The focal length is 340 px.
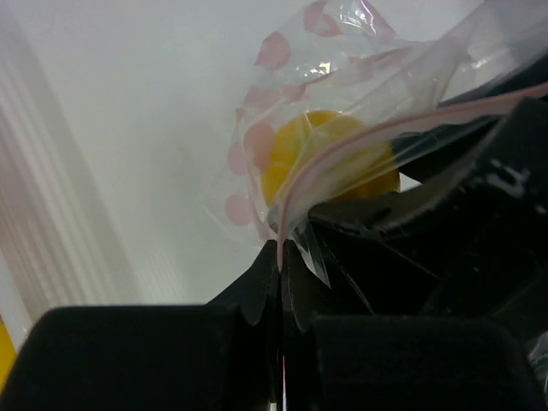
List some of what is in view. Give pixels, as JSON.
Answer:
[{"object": "pink zip strip", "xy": [342, 149]}]

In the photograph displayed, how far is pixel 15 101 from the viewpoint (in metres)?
0.325

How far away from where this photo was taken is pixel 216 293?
0.348 meters

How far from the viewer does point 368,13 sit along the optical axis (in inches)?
17.37

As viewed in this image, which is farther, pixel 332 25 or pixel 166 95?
pixel 332 25

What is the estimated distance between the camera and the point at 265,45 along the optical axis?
40.0cm

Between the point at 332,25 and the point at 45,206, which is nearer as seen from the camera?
the point at 45,206

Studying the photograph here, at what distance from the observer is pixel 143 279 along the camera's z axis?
33.2cm

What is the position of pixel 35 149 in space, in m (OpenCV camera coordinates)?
(-0.238, -0.056, 0.324)

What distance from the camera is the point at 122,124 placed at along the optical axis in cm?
34.7

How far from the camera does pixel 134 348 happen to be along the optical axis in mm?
32

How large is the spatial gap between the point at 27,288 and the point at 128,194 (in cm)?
12.3

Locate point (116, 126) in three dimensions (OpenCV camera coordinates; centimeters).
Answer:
(-16.8, -8.3, 34.6)

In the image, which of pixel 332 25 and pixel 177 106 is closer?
pixel 177 106

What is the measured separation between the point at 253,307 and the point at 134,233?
0.294 meters

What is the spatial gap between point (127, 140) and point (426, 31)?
42.5 cm

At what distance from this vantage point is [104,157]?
13.34 inches

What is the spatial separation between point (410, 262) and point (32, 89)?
393 millimetres
